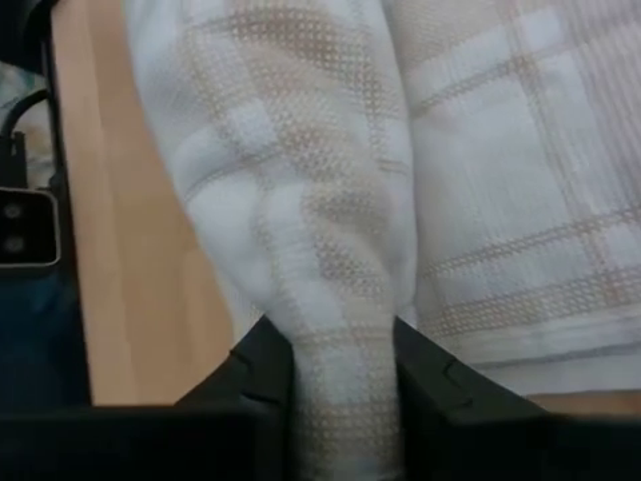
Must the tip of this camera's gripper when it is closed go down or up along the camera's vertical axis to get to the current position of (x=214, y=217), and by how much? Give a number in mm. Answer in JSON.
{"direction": "up", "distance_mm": 24}

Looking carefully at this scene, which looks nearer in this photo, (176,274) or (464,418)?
(464,418)

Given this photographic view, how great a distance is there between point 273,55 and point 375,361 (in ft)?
0.23

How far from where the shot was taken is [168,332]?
18.5cm

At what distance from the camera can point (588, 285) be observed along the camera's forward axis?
0.309ft

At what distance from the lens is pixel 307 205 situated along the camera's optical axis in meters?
0.09

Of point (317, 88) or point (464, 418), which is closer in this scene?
point (464, 418)

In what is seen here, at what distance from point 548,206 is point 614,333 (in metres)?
0.03

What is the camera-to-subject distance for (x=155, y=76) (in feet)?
0.34

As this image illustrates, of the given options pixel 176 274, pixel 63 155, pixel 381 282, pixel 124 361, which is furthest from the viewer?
pixel 63 155

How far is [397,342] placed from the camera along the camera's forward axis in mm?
83

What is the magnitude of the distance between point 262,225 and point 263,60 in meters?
0.04

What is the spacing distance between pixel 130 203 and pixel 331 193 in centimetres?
15.1

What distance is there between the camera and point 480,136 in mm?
106

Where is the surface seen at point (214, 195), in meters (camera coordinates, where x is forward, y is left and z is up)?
(0.098, 0.024, 0.010)

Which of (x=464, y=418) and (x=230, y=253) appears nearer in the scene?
(x=464, y=418)

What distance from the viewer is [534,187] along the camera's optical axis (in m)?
0.10

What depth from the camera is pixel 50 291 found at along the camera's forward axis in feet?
0.79

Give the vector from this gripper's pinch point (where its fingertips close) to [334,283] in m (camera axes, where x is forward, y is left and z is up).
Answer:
(-0.030, 0.001, 0.011)

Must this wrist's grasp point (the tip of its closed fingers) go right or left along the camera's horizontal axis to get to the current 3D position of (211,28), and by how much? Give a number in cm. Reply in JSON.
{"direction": "left", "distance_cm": 2.8}

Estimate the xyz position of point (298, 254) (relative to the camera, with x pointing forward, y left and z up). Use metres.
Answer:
(0.082, 0.004, -0.003)

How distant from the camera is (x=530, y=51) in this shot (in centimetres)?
10.0

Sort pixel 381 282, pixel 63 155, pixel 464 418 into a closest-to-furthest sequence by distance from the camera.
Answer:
pixel 464 418, pixel 381 282, pixel 63 155

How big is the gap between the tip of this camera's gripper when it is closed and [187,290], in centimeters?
9.0

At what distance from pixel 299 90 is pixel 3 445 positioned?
83 millimetres

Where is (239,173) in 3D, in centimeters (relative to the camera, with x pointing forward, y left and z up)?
(9.5, 1.8, 1.5)
